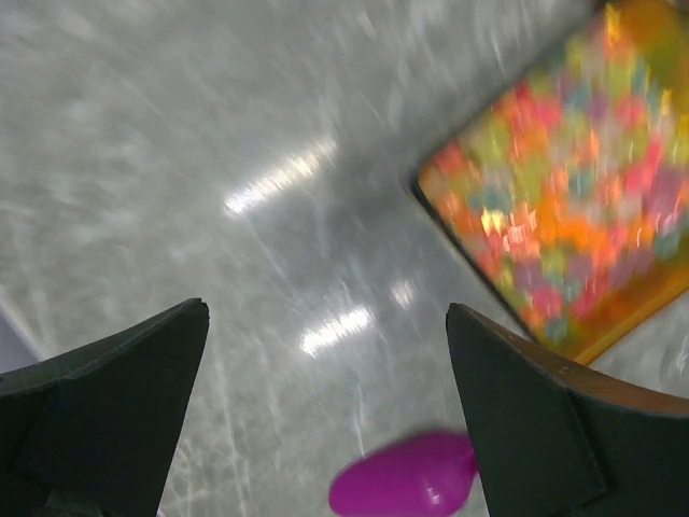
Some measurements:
the point at 143,152 camera range	11.5 inches.
camera depth of the point at 214,394	13.0 inches.
closer to viewer the point at 209,73 vs the point at 591,483	The point at 591,483.
